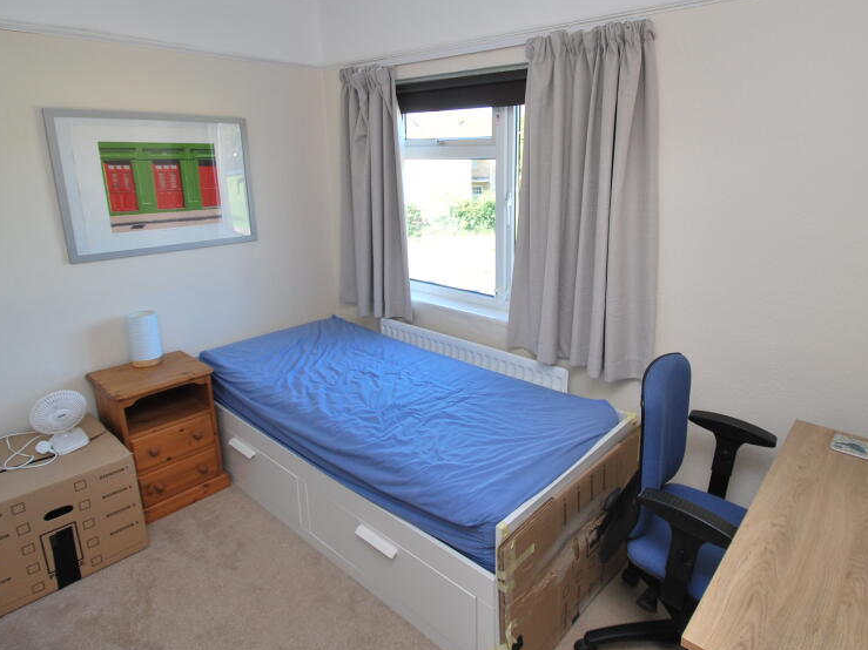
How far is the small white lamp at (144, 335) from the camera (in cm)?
241.9
